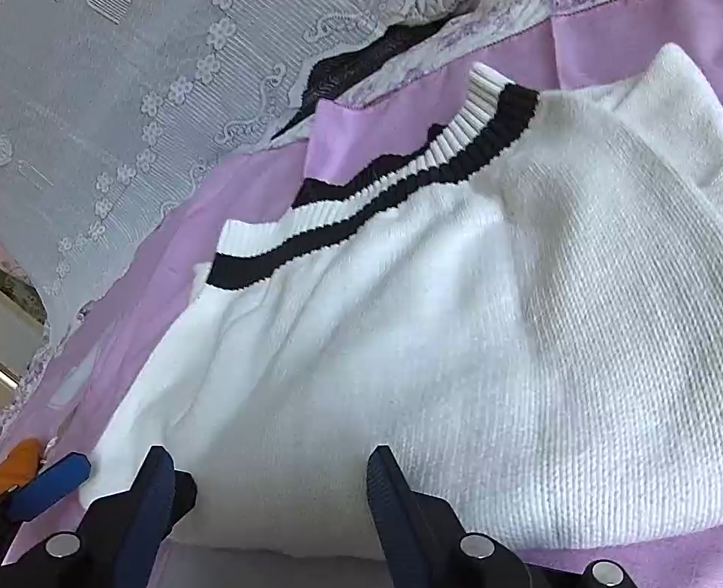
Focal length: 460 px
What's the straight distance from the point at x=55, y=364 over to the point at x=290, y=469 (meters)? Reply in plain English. Roughly 0.813 m.
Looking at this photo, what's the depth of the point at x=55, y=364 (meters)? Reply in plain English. Maybe 0.736 m.
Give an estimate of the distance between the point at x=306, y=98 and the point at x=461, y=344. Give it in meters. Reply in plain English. About 0.546 m apart.
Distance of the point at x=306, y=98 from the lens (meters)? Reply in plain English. I'd estimate 0.600 m.
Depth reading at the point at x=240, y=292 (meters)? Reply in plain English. About 0.322 m.
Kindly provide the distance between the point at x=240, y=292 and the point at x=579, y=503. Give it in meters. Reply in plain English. 0.272 m
